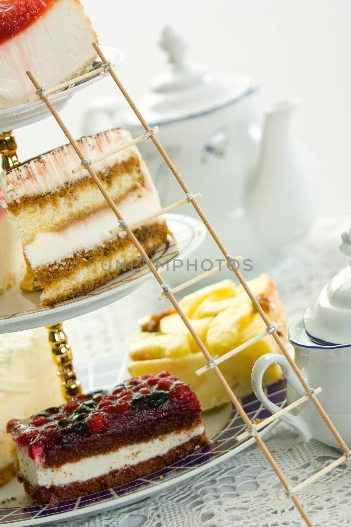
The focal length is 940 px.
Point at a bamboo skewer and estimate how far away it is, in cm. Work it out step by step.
Location: (155, 214)
Endpoints: (110, 232), (200, 194)
Size in the image = √((200 - 110)² + (232 - 194)²) = 98 px
Real size ≈ 5.1 cm
Distance = focal length · real size / size in the image = 940 · 5.1 / 98 = 48.9 cm
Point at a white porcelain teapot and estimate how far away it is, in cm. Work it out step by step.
Location: (193, 128)
Endpoints: (154, 79), (241, 204)
Size in the image = √((241 - 154)² + (204 - 79)²) = 152 px
Real size ≈ 12.6 cm
Distance = focal length · real size / size in the image = 940 · 12.6 / 152 = 77.9 cm
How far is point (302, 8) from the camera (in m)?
1.045
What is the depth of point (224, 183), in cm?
78.2
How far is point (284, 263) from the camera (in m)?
0.834
